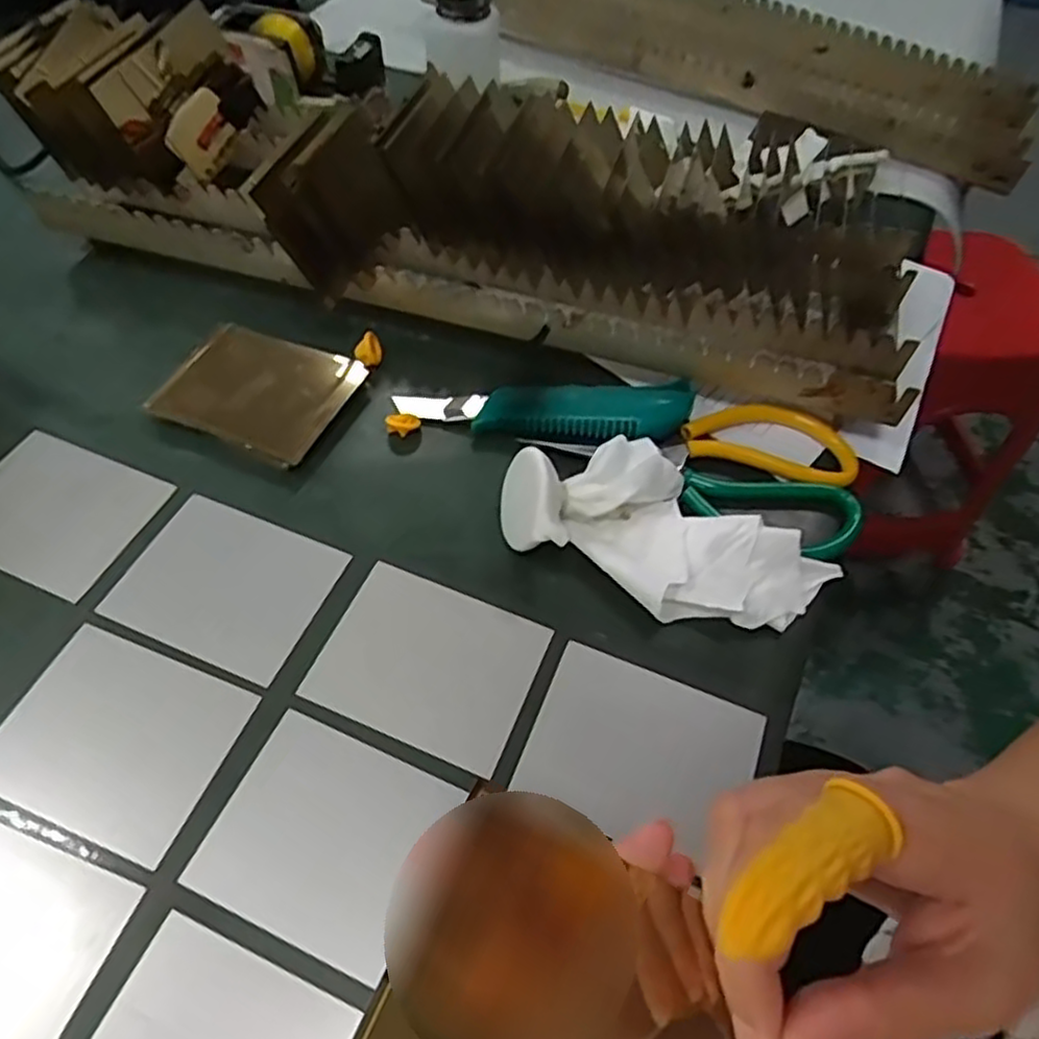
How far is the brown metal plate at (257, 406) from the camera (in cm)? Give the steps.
Edge pixels: (144, 408), (367, 371)
True span across the view: about 13.5 cm
Span in the image = sqrt((367 - 144)^2 + (408 - 371)^2) = 226 px
Focal length: about 740 px
Depth = focal length * true span / span in the image = 740 * 13.5 / 226 = 44.2 cm
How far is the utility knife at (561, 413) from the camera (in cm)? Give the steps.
Edge pixels: (399, 411), (694, 402)
True span across the view: about 17.7 cm
Span in the image = sqrt((694 - 399)^2 + (411 - 402)^2) = 295 px
Depth = focal length * true span / span in the image = 740 * 17.7 / 295 = 44.4 cm
